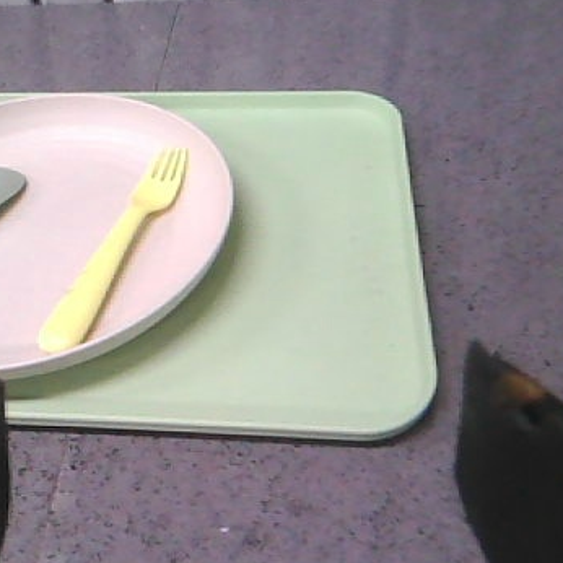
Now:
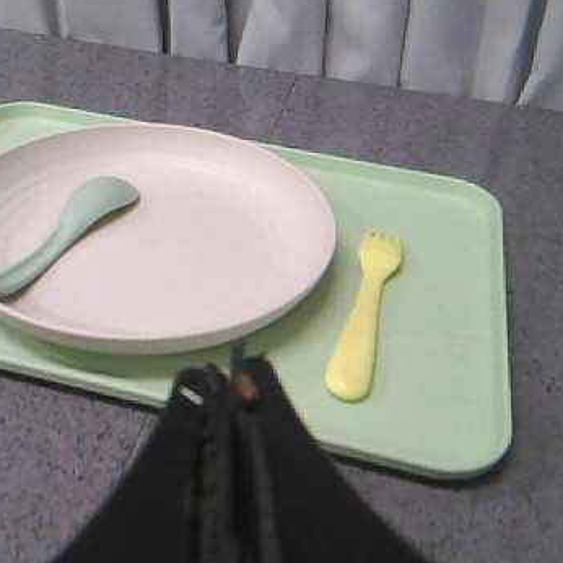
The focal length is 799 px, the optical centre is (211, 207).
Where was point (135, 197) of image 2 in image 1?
[22, 184]
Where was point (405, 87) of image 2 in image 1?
out of view
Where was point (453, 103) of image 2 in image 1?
[342, 2]
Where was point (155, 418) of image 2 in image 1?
[76, 437]
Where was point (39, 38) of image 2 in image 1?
out of view
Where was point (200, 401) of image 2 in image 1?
on the gripper
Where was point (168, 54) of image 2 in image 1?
[39, 5]
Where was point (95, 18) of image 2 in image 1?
out of view
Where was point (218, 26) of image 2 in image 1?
out of view
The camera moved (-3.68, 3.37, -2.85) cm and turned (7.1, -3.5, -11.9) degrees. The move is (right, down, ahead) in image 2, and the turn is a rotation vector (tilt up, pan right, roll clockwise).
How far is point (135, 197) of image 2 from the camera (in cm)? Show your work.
Match in image 1: (22, 184)
Lens distortion: small
Corrected for the turn = (22, 184) rotated by (-7.1, 3.5, 11.9) degrees = (71, 249)
Parallax in x = 71 - 135 = -64 px
Pixels from centre = 71 - 211 = -140 px
Depth = (focal length × move right - pixels from centre × move ahead) / parallax = (799 × (-3.68) - (-140) × (-2.85)) / (-64) = (-2940.32 - 399) / (-64) = -3339.32 / (-64) = 52.2 cm
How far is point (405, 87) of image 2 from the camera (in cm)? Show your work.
Match in image 1: out of view, so can't triangulate
Depth by eye ≈ 73.0 cm
